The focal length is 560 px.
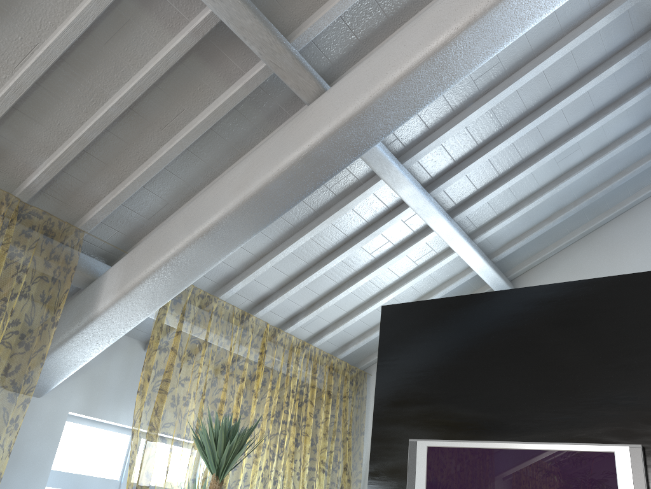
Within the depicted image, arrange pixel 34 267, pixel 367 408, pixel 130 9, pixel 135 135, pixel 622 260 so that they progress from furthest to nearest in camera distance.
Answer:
1. pixel 34 267
2. pixel 367 408
3. pixel 622 260
4. pixel 135 135
5. pixel 130 9

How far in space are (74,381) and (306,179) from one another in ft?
8.37

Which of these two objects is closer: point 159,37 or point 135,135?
point 159,37

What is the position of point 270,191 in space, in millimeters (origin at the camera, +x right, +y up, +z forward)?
(-312, 297, 3194)

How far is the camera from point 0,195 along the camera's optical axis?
8470mm

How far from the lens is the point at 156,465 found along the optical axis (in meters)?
9.60

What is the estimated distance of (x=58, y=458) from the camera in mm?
4261

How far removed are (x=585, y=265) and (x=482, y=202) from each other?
55.5 inches

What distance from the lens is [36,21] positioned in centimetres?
276

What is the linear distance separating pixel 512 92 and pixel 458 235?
1.19 metres

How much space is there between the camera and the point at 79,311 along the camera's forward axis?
3696 millimetres

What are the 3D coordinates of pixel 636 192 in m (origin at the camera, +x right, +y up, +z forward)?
(2.82, 0.47, 5.13)

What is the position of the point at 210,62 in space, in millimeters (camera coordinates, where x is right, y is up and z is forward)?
(-641, 1018, 3151)

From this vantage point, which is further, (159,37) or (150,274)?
(150,274)

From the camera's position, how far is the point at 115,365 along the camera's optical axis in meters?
4.61

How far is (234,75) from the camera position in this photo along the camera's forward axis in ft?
10.7

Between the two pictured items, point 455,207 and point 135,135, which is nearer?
point 135,135

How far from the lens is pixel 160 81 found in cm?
316

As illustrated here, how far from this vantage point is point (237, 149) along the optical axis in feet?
11.9

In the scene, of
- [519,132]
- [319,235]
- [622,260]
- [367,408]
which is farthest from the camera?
[367,408]

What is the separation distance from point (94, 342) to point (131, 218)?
2.82ft

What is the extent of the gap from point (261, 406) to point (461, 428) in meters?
8.14

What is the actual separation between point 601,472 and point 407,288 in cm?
248
